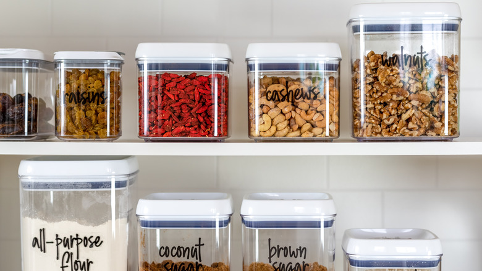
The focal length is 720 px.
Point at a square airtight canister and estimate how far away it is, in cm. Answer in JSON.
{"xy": [405, 70], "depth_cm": 84.7}
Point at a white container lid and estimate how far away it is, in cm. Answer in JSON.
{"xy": [76, 167], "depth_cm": 85.8}
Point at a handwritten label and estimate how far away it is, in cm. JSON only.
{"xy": [293, 94], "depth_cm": 85.5}
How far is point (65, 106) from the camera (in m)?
0.872
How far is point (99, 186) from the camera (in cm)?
86.0
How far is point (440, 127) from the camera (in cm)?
84.7
